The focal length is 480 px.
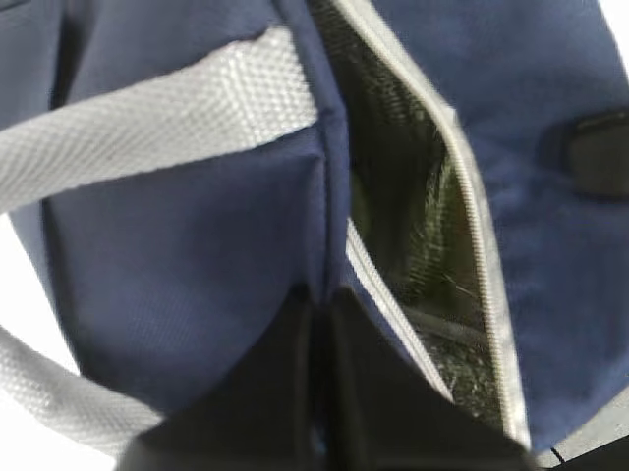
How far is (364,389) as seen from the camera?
73 mm

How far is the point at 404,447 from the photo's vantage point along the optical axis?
56 mm

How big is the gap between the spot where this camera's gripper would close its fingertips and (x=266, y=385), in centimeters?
4.8

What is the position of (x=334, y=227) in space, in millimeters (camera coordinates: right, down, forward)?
(5, 2, 109)

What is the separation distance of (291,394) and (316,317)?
0.035 meters

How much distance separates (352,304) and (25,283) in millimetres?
213

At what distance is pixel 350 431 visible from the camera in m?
0.064

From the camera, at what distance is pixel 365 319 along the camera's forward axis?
9.8 centimetres

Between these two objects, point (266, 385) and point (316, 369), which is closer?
point (266, 385)

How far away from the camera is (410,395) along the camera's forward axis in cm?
7.2

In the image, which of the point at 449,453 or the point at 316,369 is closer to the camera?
the point at 449,453

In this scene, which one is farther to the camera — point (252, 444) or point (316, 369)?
point (316, 369)

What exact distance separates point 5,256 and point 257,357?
0.712 ft

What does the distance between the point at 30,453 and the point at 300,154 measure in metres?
0.253

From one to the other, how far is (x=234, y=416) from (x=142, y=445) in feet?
0.040

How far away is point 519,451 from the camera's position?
5.7 cm

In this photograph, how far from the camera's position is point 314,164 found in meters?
0.108

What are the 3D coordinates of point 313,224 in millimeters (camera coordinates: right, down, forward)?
(0, 1, 111)

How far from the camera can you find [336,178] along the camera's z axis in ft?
0.351

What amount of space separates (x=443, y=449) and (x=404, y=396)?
0.60 inches

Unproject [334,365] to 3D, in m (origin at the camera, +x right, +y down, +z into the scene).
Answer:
(0.004, 0.027, 0.089)

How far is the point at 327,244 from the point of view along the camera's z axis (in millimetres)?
110

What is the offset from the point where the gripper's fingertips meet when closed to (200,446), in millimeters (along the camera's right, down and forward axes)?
(-15, -6, -66)
